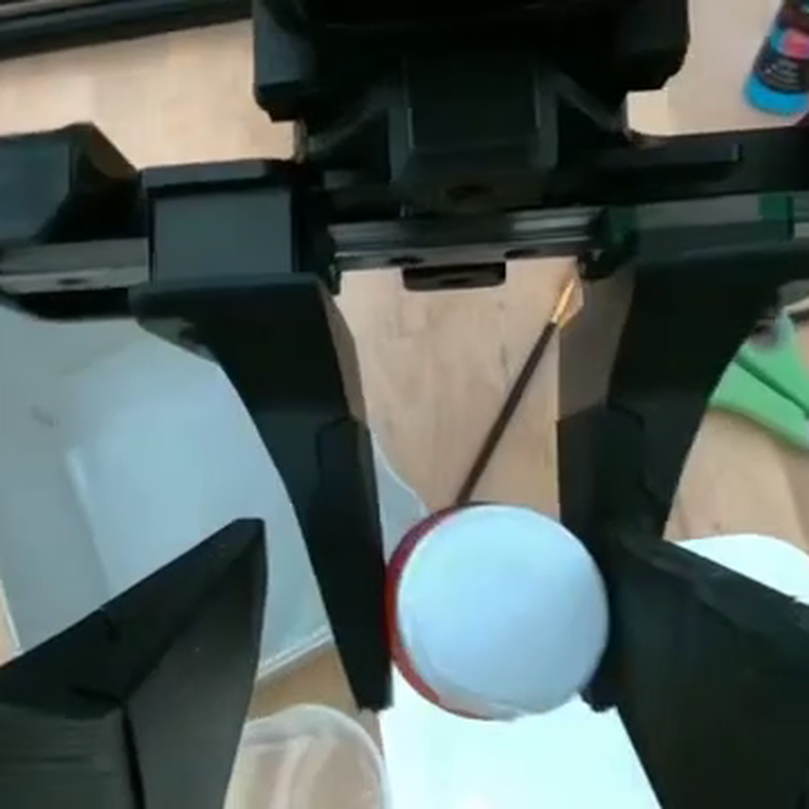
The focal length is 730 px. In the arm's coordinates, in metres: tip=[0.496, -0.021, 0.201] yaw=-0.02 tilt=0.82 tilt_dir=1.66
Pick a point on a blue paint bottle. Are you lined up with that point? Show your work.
Blue paint bottle: at (801, 48)
Where the gripper would land if it went straight down: (417, 539)
Offset right in the picture ≈ 0.188 m
Offset up in the picture ≈ 0.274 m
Picture right, in the arm's axes = (cos(yaw), sin(yaw)) = (cos(-0.02), sin(-0.02)) = (1.000, -0.020)
Picture up, in the arm's axes = (-sin(yaw), cos(yaw)) = (0.020, 1.000)
Move = offset right × picture right + offset up × picture up = 0.188 × (1.000, -0.020) + 0.274 × (0.020, 1.000) = (0.193, 0.270) m
Goal = tip + move = (0.496, -0.021) + (0.193, 0.270) = (0.689, 0.249) m
Distance to move = √(0.193² + 0.270²) = 0.332 m
Lined up (within 0.02 m)? 0.332 ≥ 0.02, so no
